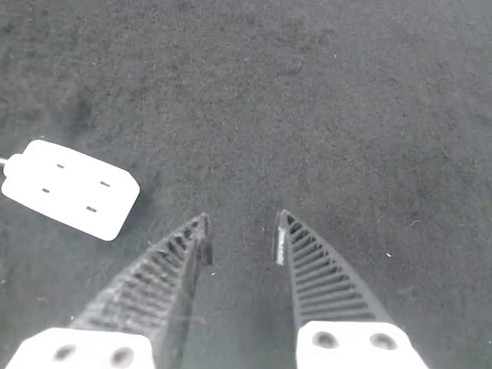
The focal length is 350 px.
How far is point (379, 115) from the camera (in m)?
0.20
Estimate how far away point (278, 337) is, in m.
0.15
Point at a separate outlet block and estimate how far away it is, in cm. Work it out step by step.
Position in the image: (71, 189)
Opposite edges: (51, 218), (79, 152)
Apparent size = √((79 - 51)² + (218 - 152)²) = 72 px
Actual size ≈ 3.1 cm
Depth = focal length · actual size / apparent size = 350 · 3.1 / 72 = 15.1 cm
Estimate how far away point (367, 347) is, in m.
0.07
